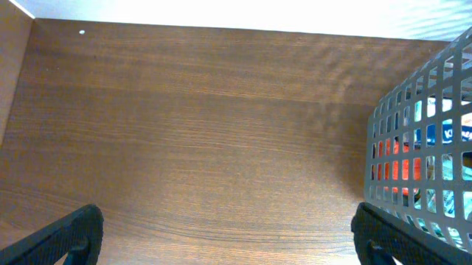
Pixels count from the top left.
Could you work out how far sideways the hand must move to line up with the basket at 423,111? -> right by 8.8 inches
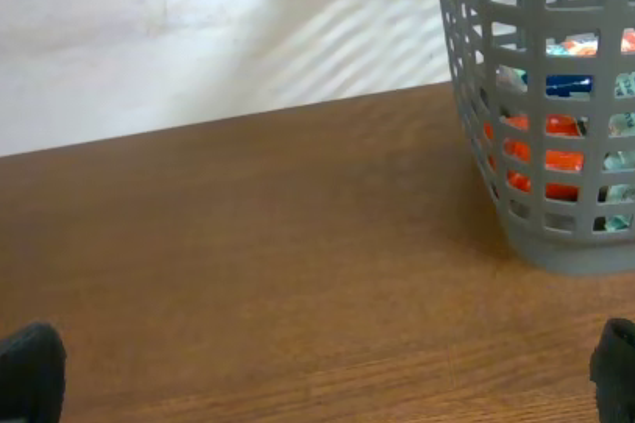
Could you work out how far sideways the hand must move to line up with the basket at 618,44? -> right by 5.0 inches
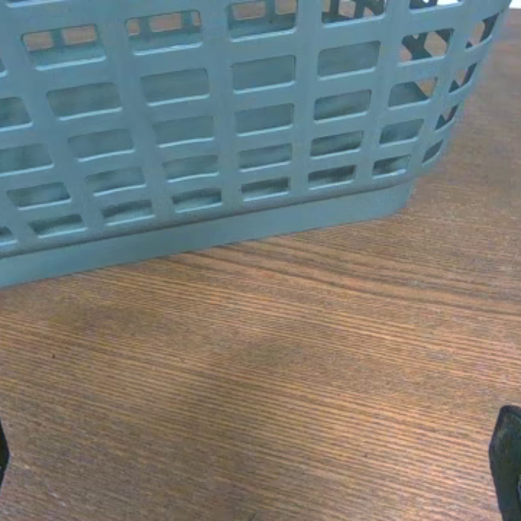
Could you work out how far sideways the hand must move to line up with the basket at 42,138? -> left by 3.5 inches
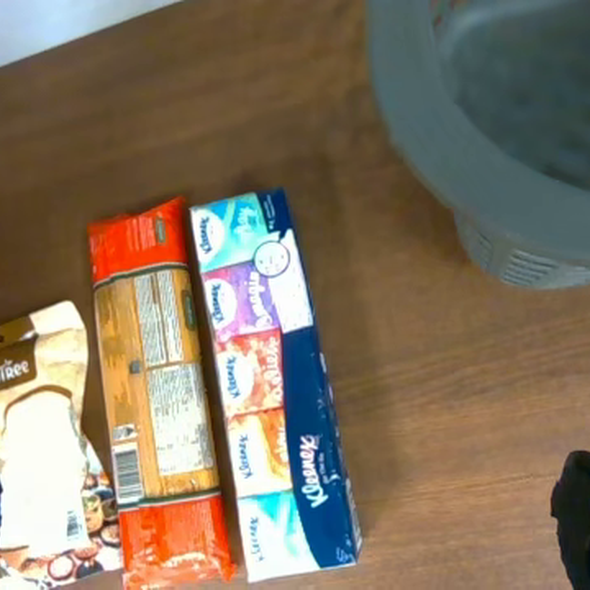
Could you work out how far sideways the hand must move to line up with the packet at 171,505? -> left by 3.8 inches
